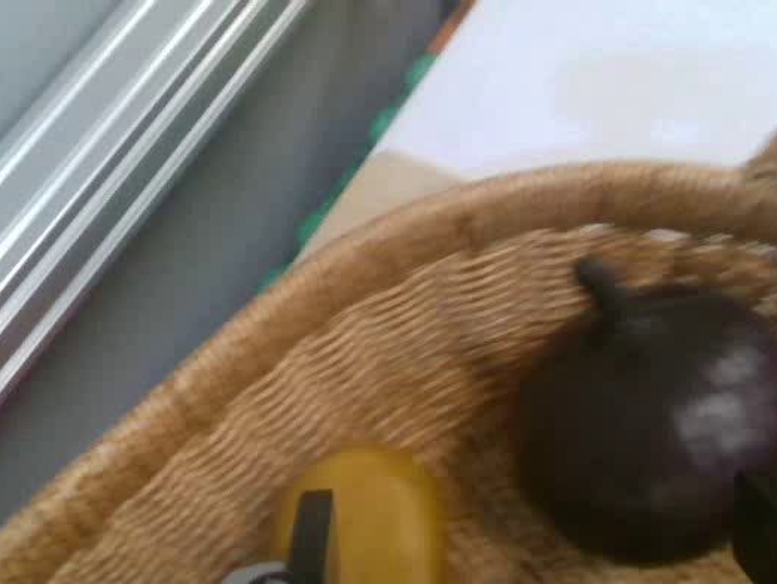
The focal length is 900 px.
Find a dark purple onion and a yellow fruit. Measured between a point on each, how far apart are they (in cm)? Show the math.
Dark purple onion: pixel (661, 425), depth ≈ 22.2 cm
Yellow fruit: pixel (372, 544), depth ≈ 22.9 cm
Gap in the image plane ≈ 7.7 cm
Depth gap = 22.9 − 22.2 = 0.7 cm
Distance = √(gap in the image plane² + depth gap²) = √(7.7² + 0.7²) = 7.7 cm
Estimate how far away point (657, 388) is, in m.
0.225
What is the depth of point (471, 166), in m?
0.367
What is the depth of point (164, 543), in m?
0.255
